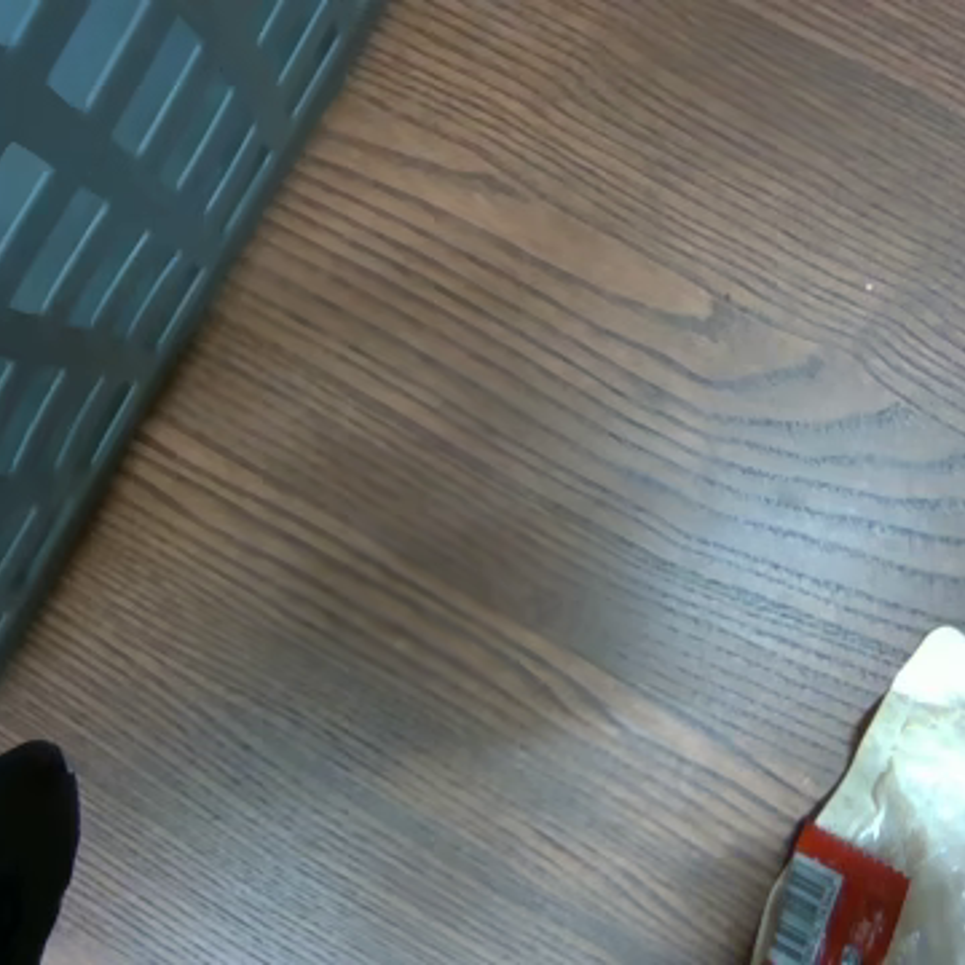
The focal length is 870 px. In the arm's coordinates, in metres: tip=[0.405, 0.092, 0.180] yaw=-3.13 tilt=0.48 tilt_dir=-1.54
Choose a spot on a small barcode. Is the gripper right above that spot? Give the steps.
Small barcode: at (816, 883)
Going straight down, the gripper lands at: (524, 605)
Gap right in the picture ≈ 0.090 m
Gap up in the picture ≈ -0.083 m
Picture right, in the arm's axes = (cos(yaw), sin(yaw)) = (cos(-3.13), sin(-3.13)) = (-1.000, -0.012)
Picture up, in the arm's axes = (-sin(yaw), cos(yaw)) = (0.012, -1.000)
Move = gap right * picture right + gap up * picture up = 0.090 * (-1.000, -0.012) + (-0.083) * (0.012, -1.000) = (-0.091, 0.082) m
Goal = tip + move = (0.405, 0.092) + (-0.091, 0.082) = (0.314, 0.174) m
Length of the move = sqrt((-0.091)^2 + 0.082^2) = 0.122 m
Lined up (within 0.02 m)? 0.122 >= 0.02, so no
